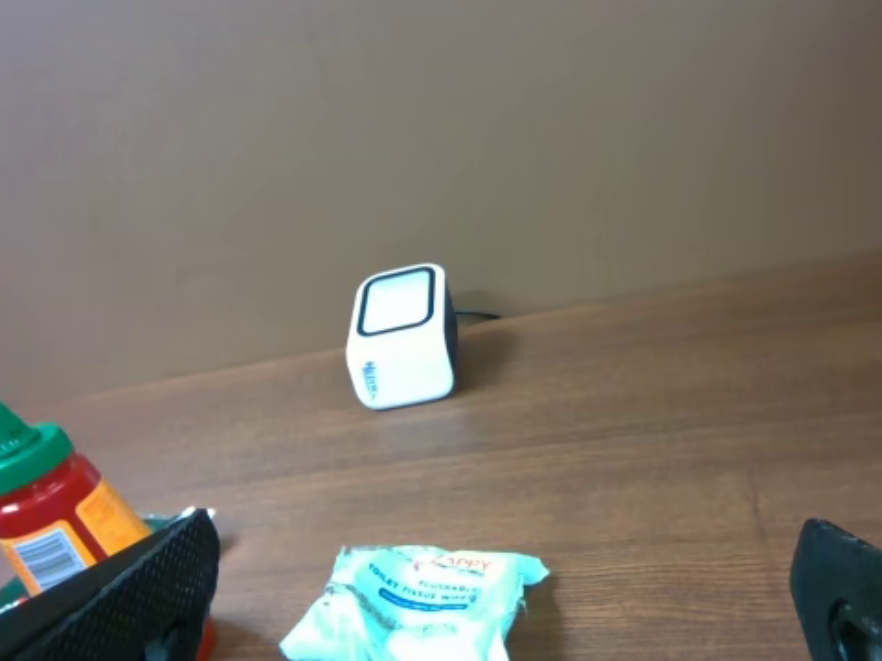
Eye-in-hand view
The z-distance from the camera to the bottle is 264 mm.
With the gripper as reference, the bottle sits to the left.
